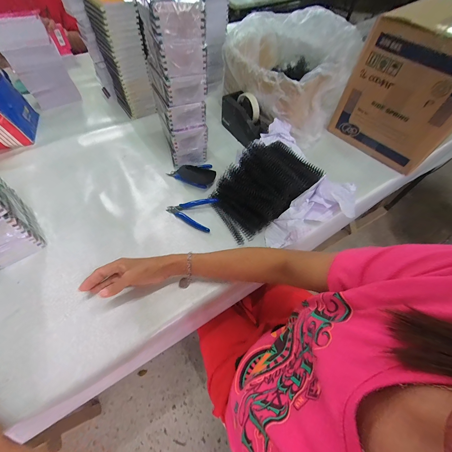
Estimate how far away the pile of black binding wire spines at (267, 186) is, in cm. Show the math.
Edge pixels: (237, 243), (319, 168)
Actual size across the line of sight ≈ 27.9 cm
Apparent size = sqrt((319 - 237)^2 + (243 - 168)^2) = 111 px
Focal length ≈ 230 px
Depth = focal length * actual size / apparent size = 230 * 27.9 / 111 = 57.8 cm
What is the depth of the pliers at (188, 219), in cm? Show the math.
Edge pixels: (166, 210), (218, 200)
Actual size across the line of sight ≈ 13.0 cm
Apparent size = sqrt((218 - 166)^2 + (210 - 200)^2) = 53 px
Depth = focal length * actual size / apparent size = 230 * 13.0 / 53 = 56.4 cm
